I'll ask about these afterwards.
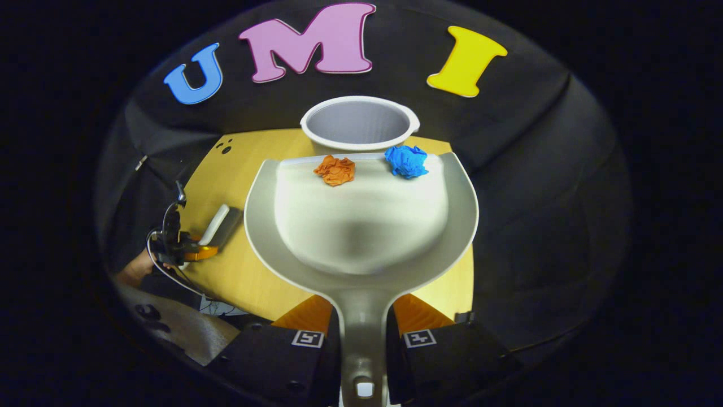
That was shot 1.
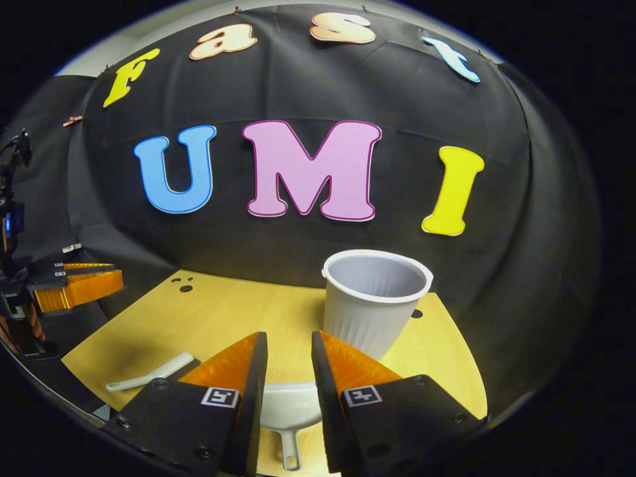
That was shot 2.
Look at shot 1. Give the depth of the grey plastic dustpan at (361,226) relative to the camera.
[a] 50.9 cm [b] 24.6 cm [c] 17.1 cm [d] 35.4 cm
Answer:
[c]
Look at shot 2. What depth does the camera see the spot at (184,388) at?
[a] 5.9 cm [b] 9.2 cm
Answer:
[a]
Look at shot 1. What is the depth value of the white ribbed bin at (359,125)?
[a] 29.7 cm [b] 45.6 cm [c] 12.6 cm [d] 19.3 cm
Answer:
[b]
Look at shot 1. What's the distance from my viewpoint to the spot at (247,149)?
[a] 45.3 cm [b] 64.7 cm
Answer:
[b]
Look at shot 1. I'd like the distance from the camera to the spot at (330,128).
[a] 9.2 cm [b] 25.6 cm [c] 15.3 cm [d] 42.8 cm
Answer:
[d]
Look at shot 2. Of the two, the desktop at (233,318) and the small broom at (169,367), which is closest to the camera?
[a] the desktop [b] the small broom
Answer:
[b]
